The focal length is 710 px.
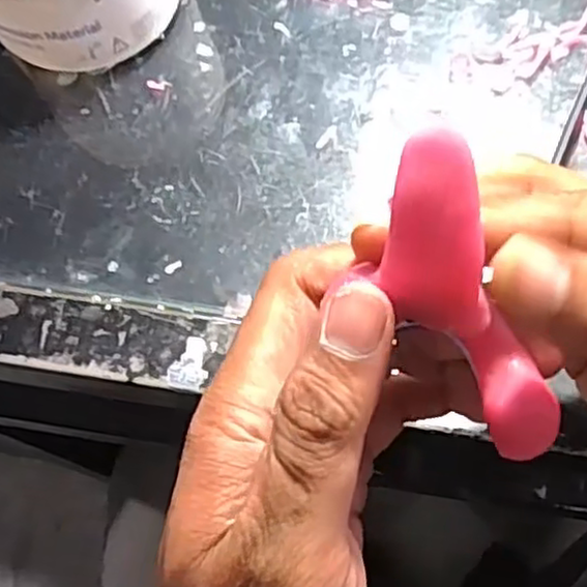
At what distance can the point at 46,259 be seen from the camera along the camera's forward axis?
1.064 feet

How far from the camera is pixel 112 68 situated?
355mm

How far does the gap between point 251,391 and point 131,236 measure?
0.164 m

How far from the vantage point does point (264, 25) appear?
0.354 meters

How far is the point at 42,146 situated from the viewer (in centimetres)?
34.7

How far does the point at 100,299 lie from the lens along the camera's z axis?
31.3cm

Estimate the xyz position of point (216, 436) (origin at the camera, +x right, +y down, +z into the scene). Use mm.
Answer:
(-17, 34, 169)

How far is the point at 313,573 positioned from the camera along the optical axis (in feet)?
0.492

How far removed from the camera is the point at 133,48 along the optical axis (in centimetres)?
35.2

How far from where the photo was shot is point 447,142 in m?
0.148

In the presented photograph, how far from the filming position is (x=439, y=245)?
0.502ft

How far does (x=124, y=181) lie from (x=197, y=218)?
0.121 feet

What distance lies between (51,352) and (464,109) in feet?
0.661

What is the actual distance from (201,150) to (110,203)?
0.044 m

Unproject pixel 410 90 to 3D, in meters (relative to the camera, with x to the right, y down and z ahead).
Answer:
(0.054, -0.087, 0.330)

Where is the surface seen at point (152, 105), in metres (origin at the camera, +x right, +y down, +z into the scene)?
(-0.058, -0.079, 0.346)
